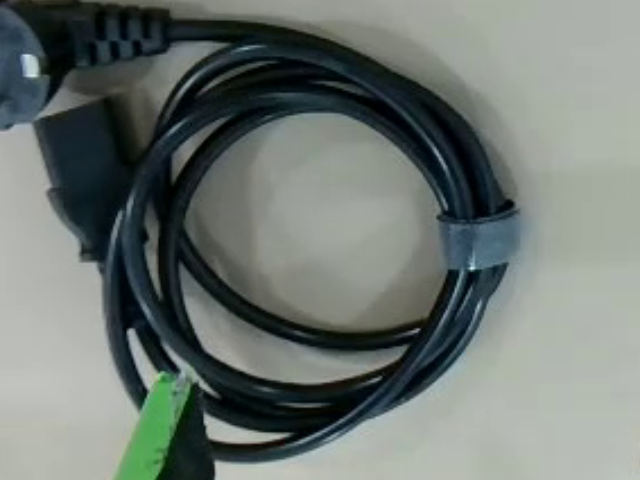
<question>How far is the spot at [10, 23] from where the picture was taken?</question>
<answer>Roughly 19.1cm from the viewpoint.</answer>
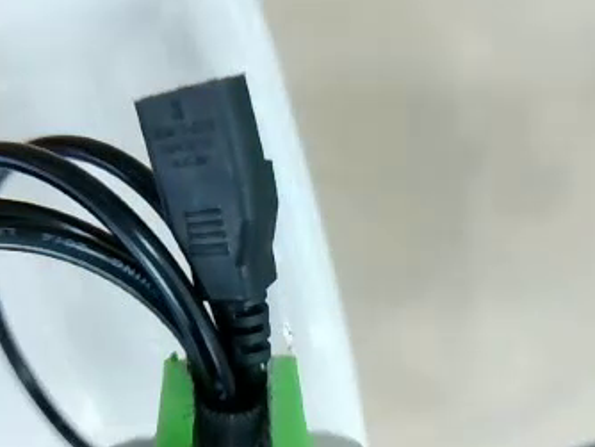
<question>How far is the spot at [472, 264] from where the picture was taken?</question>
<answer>Roughly 39.0cm from the viewpoint.</answer>
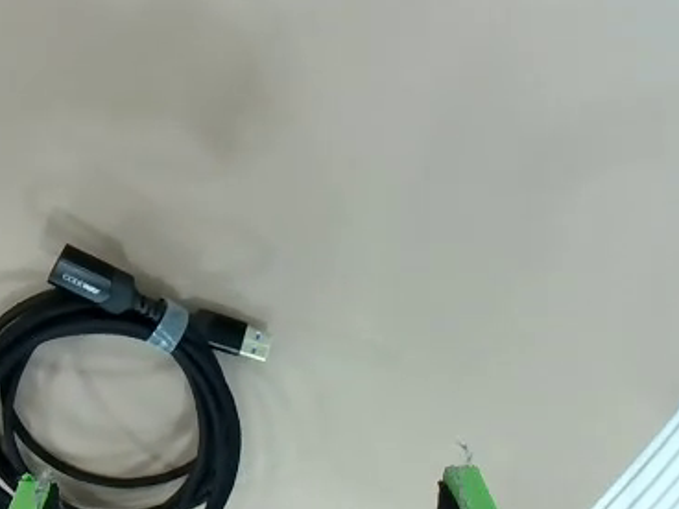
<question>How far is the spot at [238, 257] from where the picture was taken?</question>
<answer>Roughly 27.4cm from the viewpoint.</answer>
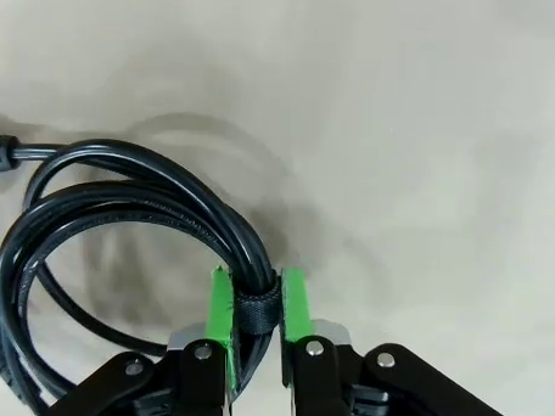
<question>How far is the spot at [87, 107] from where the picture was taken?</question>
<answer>Roughly 14.6cm from the viewpoint.</answer>
